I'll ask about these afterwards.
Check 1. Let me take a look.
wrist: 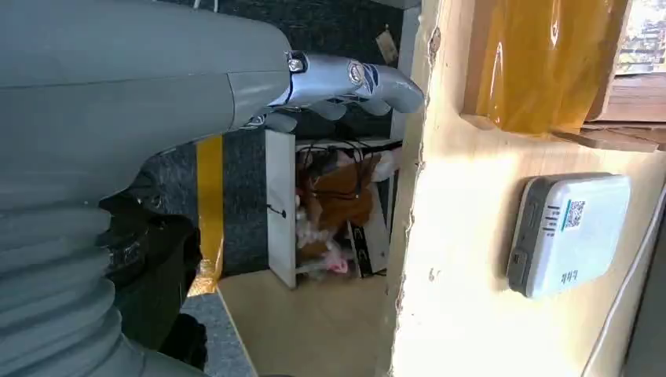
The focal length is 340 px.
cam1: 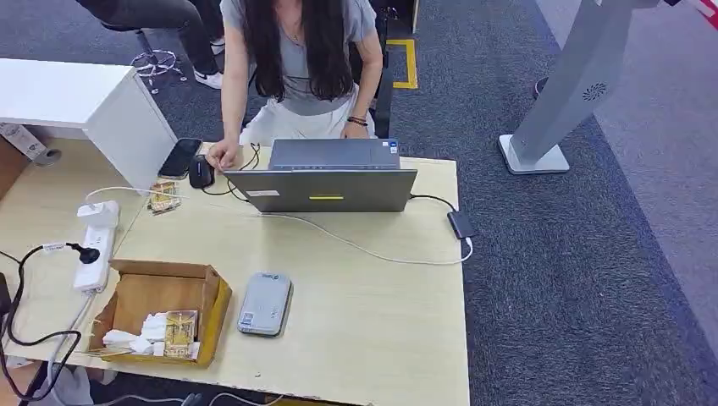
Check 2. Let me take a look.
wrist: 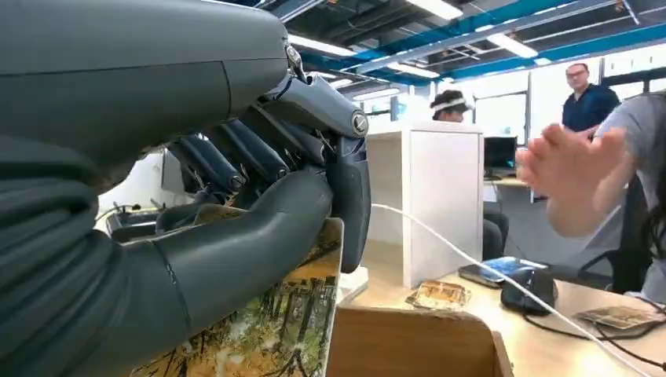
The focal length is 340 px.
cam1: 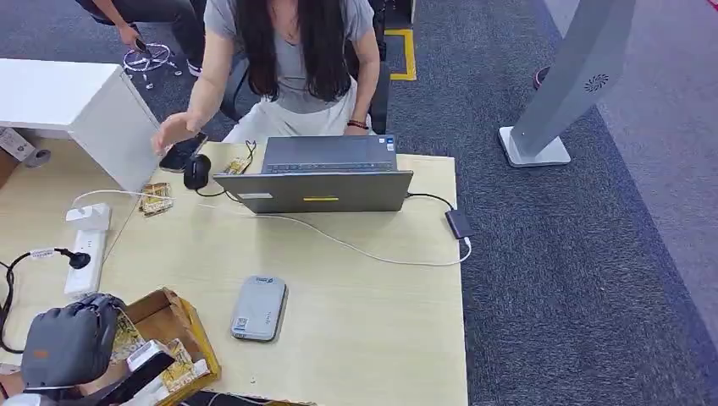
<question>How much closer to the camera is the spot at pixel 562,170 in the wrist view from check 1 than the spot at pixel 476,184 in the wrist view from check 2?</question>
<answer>11.1in</answer>
